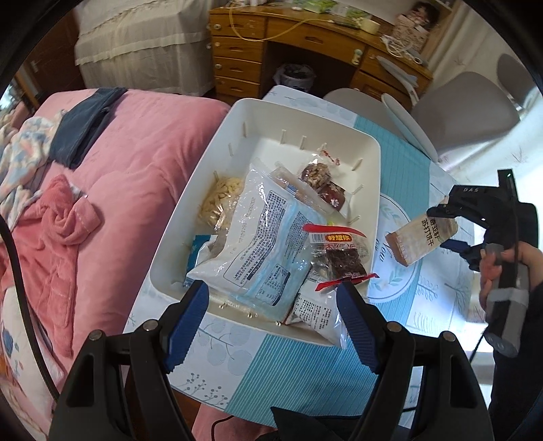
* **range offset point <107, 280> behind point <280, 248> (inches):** 7
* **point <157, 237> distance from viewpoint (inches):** 20
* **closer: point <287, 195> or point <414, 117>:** point <287, 195>
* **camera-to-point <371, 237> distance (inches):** 10
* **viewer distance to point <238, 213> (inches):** 9
